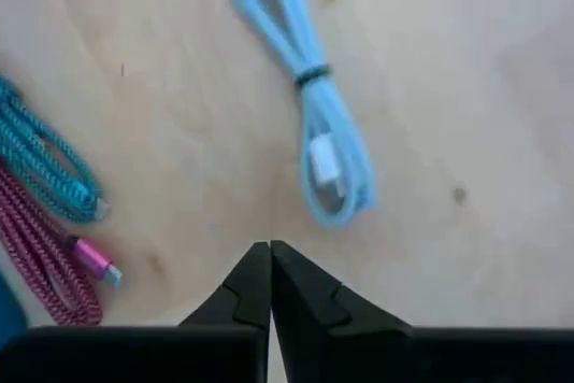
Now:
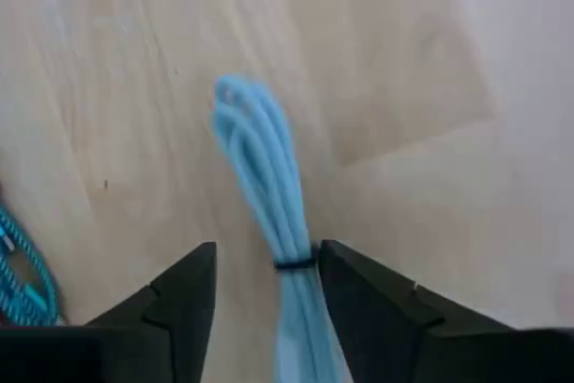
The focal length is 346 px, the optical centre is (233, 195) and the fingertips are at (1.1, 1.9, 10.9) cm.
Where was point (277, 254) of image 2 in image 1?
[297, 68]
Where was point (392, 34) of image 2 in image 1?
out of view
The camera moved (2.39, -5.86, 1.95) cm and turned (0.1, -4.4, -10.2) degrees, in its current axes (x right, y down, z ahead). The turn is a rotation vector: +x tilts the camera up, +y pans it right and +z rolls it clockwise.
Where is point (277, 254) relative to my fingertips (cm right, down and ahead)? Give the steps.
In image 1: (297, 68)
Lens distortion: small
With the camera's turn undone = (297, 68) rotated by (-0.1, 4.4, 10.2) degrees = (347, 82)
Disparity in y = 82 - 254 = -172 px
Pixels from centre = 82 - 195 = -113 px
Depth = (focal length · move down - pixels from centre · move ahead) / disparity = (346 · (-5.86) - (-113) · 1.95) / (-172) = (-2027.56 - (-220.35)) / (-172) = -1807.21 / (-172) = 10.5 cm
Right of the camera = (x - centre x) · depth / focal length = (277 - 233) · 10.5 / 346 = 1.3 cm
Down from the camera = (y - centre y) · depth / focal length = (254 - 195) · 10.5 / 346 = 1.8 cm
From the fingertips = (right, down, depth) - fingertips = (1.3, 1.8, 10.5) - (1.1, 1.9, 10.9) = (0.2, -0.1, -0.4) cm
Is that point where the fingertips would close? yes
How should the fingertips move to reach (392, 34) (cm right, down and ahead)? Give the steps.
In image 1: out of view, so can't triangulate
Estimated depth ≈ 11.2 cm
Right of the camera = (x - centre x) · depth / focal length = (392 - 233) · 11.2 / 346 = 5.1 cm
Down from the camera = (y - centre y) · depth / focal length = (34 - 195) · 11.2 / 346 = -5.2 cm
From the fingertips = (right, down, depth) - fingertips = (5.1, -5.2, 11.2) - (1.1, 1.9, 10.9) = (4.0, -7.1, 0.3) cm
Is that point where the fingertips would close? no
